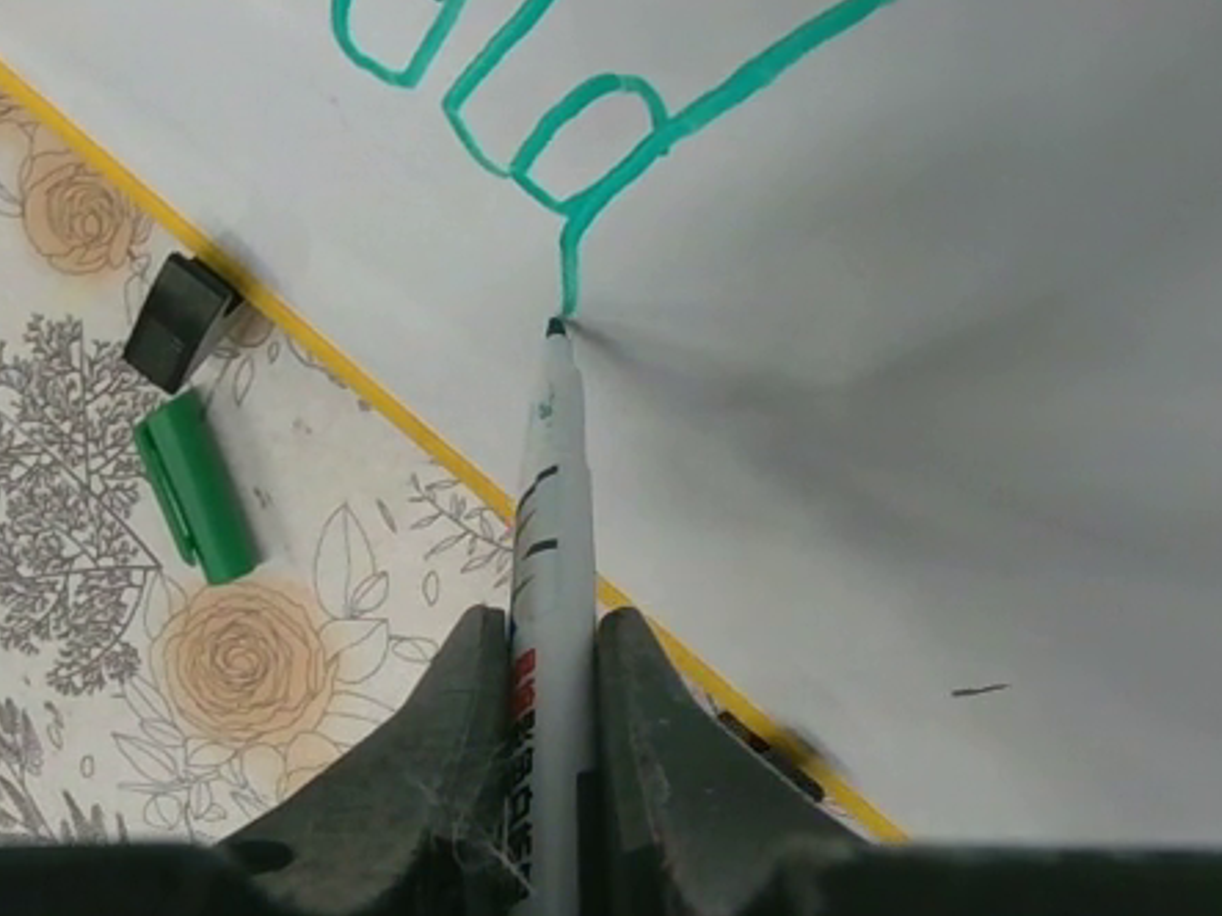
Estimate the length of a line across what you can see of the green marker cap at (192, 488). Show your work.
Physical span ≈ 4.0 cm
Edge pixels: (160, 406), (229, 580)
Span in the image = √((229 − 160)² + (580 − 406)²) = 187 px
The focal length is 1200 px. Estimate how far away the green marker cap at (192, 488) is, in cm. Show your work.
Depth = focal length × physical span / span in the image = 1200 × 4.0 / 187 = 25.7 cm
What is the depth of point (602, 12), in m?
0.143
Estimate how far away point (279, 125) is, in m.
0.193
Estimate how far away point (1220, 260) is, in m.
0.120
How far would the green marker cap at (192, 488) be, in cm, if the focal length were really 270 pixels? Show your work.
Depth = focal length × physical span / span in the image = 270 × 4.0 / 187 = 5.8 cm
